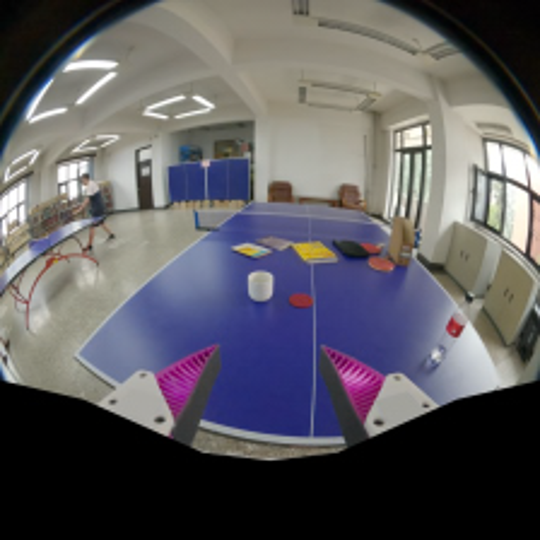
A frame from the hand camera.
Let me know the depth of point (191, 174).
[A] 3.91 meters
[B] 2.43 meters
[C] 6.29 meters
Answer: C
Of point (100, 263) and point (239, 215), which lies nearer to the camera?
[A] point (239, 215)
[B] point (100, 263)
Answer: A
Would you say point (186, 102) or point (403, 266) is farther from the camera?
[A] point (186, 102)
[B] point (403, 266)
Answer: A
What's the camera's distance to point (102, 232)?
[A] 2.46 meters
[B] 9.76 meters
[C] 1.24 meters
[D] 4.90 meters
Answer: D
How far off is point (148, 230) from whoever took this picture?
[A] 4.83 meters
[B] 16.28 meters
[C] 2.63 meters
[D] 8.87 meters
Answer: A
